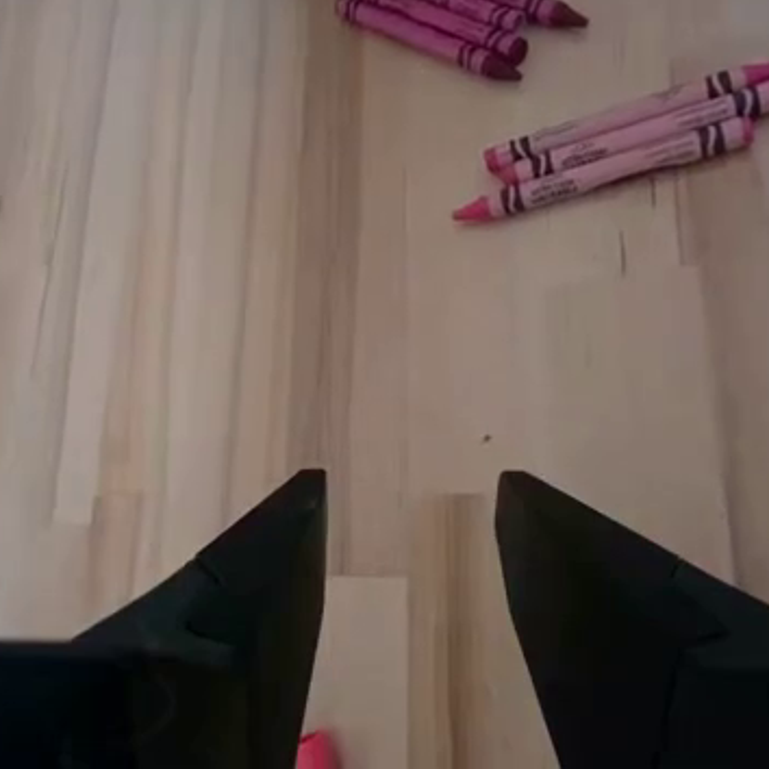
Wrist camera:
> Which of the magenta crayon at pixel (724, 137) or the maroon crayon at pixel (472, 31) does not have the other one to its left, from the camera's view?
The maroon crayon.
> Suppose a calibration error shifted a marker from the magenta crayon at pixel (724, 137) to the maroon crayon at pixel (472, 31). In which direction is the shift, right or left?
Left.
